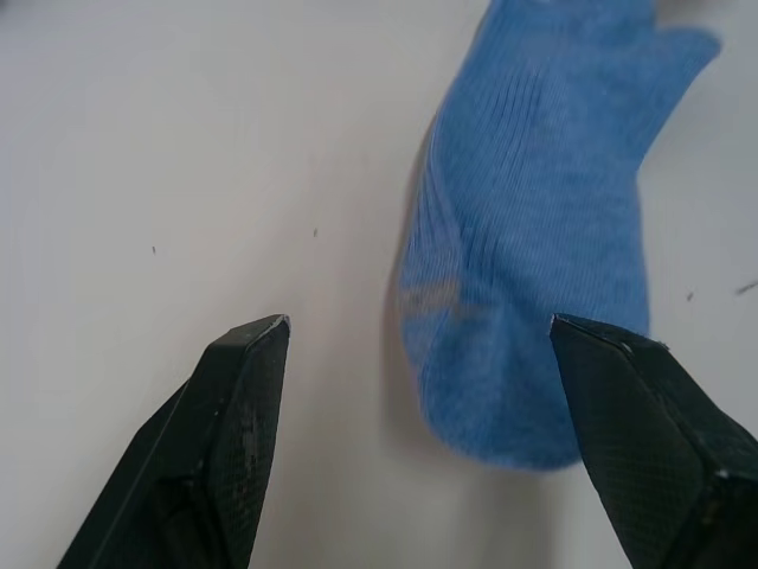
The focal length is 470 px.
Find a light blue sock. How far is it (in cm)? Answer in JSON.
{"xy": [566, 88], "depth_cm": 14.7}
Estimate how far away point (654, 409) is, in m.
0.067
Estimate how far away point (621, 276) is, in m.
0.126
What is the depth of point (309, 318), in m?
0.119
